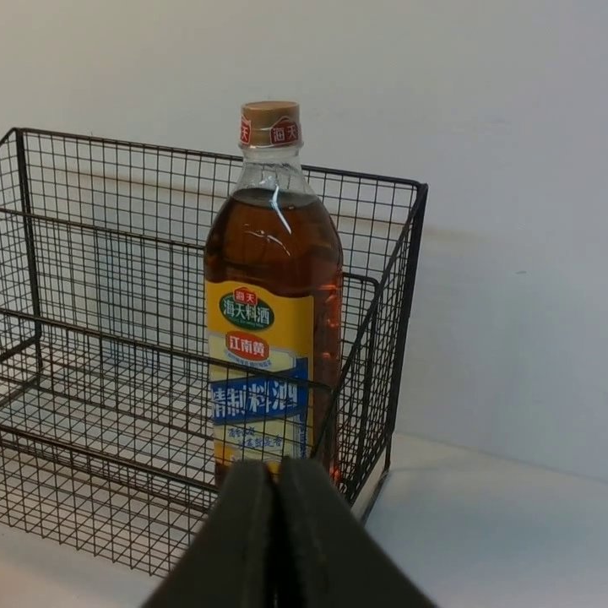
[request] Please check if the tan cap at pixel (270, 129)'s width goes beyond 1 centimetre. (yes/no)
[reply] yes
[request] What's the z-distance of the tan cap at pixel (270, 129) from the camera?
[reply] 43.0 centimetres
